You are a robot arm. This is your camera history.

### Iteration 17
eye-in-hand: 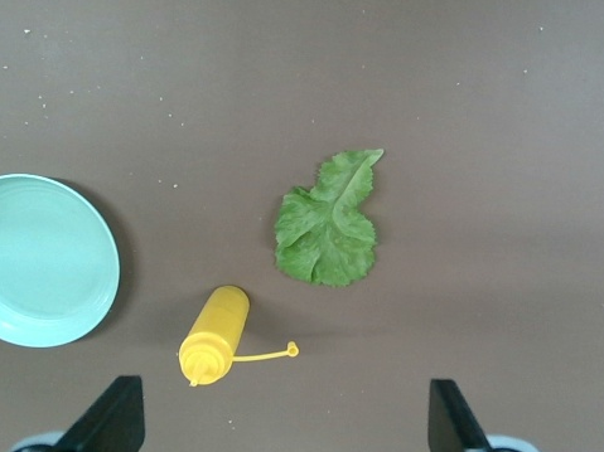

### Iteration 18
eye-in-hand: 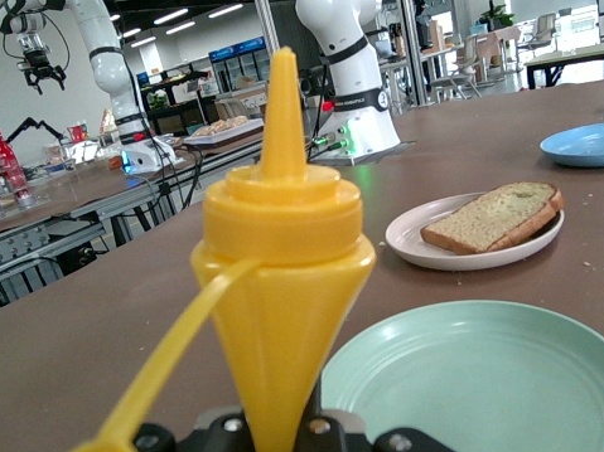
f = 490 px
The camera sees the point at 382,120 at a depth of 1106 millimetres.
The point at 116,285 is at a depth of 718 millimetres.
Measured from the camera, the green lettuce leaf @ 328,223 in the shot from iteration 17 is 540 millimetres away.
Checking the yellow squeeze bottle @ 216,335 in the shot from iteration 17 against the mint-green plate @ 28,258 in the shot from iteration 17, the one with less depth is the yellow squeeze bottle.
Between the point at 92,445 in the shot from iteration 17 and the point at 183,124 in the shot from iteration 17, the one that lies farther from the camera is the point at 183,124 in the shot from iteration 17.
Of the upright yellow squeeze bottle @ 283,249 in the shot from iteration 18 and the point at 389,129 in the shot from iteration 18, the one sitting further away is the point at 389,129 in the shot from iteration 18.
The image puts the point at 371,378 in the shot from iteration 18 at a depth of 365 millimetres.
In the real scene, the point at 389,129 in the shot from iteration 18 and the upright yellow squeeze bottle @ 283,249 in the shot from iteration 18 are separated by 1058 millimetres, point to point.
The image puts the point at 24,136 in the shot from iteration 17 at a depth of 547 millimetres.
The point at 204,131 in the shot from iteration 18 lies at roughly 2091 millimetres from the camera.
